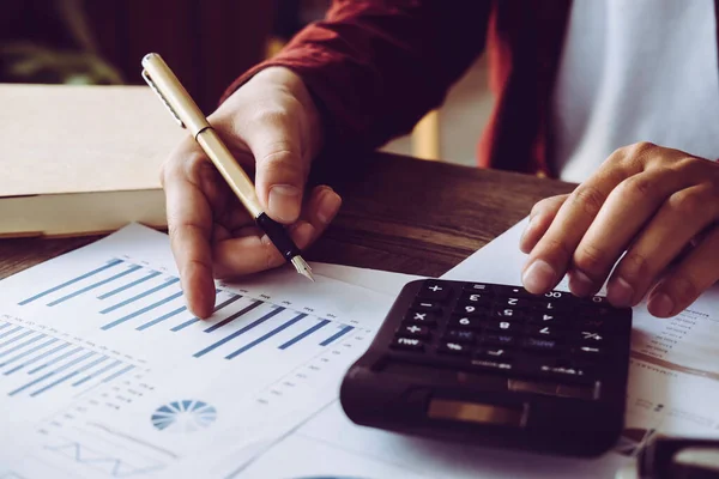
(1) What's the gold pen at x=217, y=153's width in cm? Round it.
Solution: 1 cm.
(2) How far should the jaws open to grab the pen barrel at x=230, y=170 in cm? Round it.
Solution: 1 cm.
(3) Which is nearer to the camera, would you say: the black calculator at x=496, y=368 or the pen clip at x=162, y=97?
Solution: The black calculator.
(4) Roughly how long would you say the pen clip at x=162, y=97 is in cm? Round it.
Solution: 4 cm.
